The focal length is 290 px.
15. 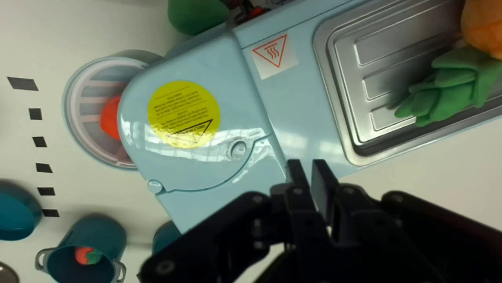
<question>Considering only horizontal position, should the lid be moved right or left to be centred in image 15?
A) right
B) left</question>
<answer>A</answer>
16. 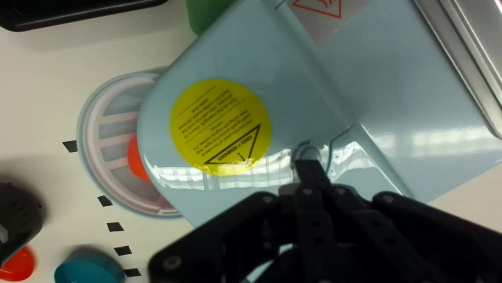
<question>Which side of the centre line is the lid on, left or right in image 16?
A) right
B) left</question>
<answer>B</answer>
